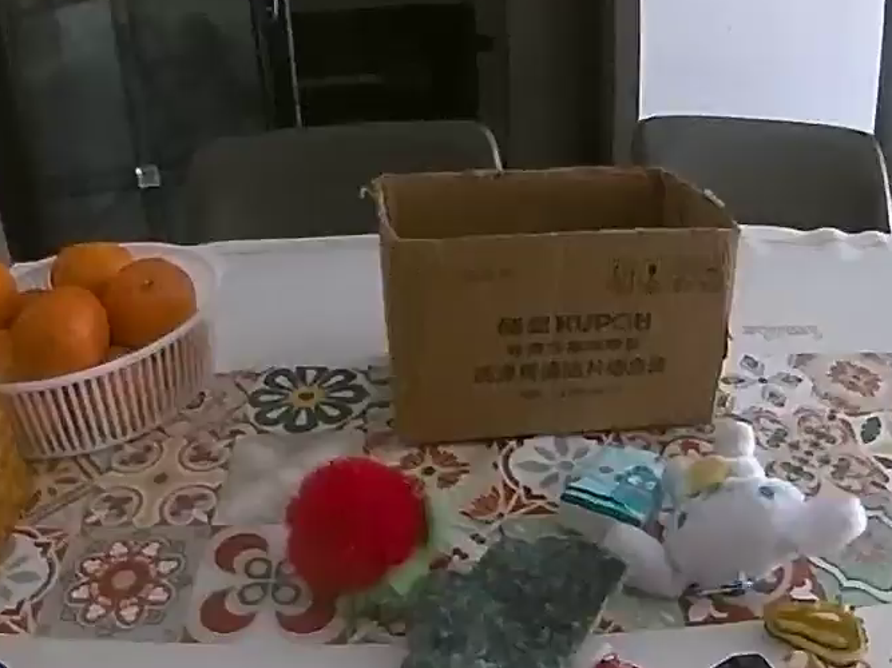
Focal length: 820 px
how wide the red pompom located at (x=356, y=519) is? 0.079m
For this photo, is the red pompom located at (x=356, y=519) or the cardboard box located at (x=542, y=301) closer to the camera? The red pompom, by the look of it.
Find the depth of the white plush toy located at (x=736, y=524). 0.409m.
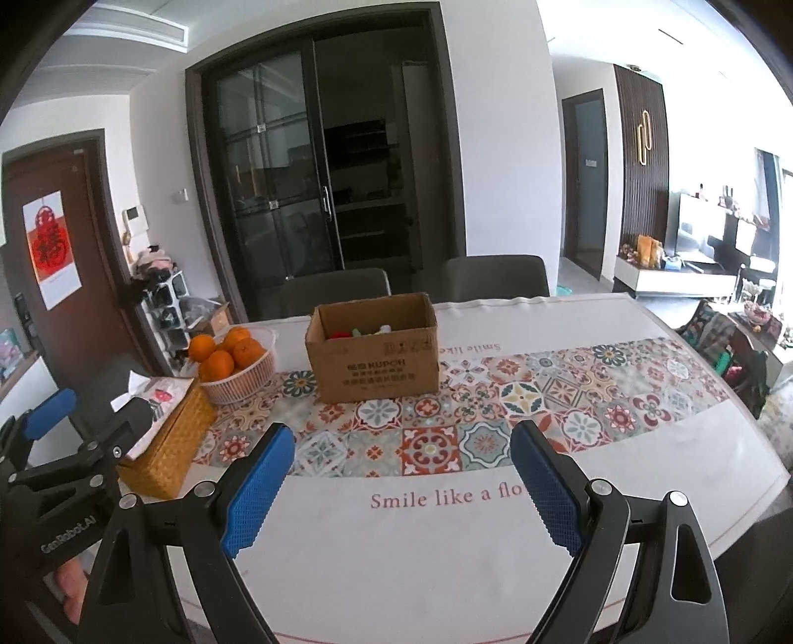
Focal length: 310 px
how wide the box located at (x=397, y=363) is? 0.231m
Find the depth of the box located at (x=397, y=363). 0.552m.
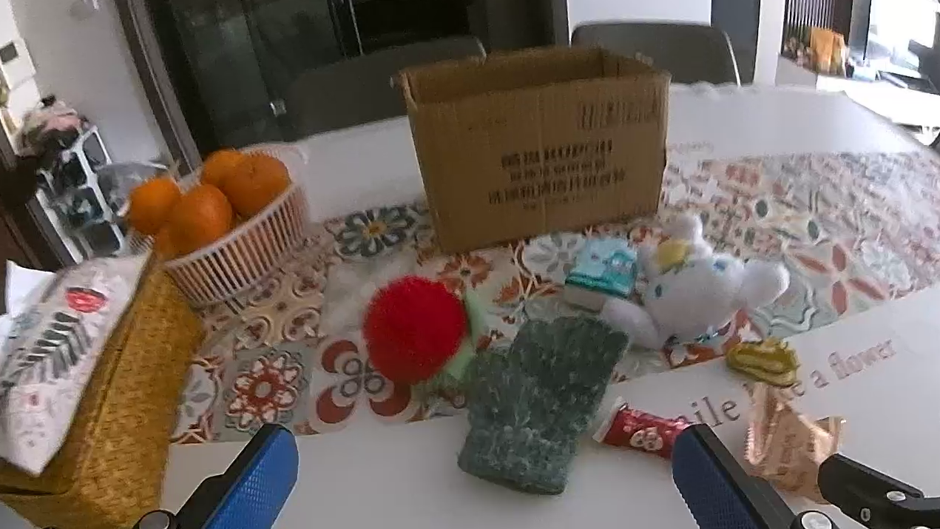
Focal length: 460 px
Find the depth of the wicker tissue box located at (x=109, y=455). 0.234m.
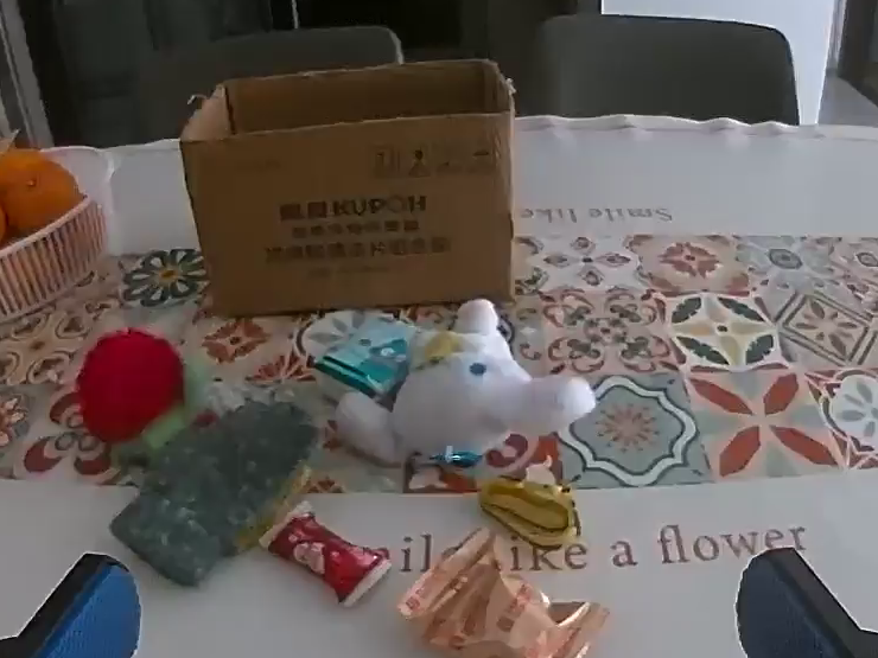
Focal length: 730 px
Find the depth of the cardboard box located at (x=329, y=185). 0.497m.
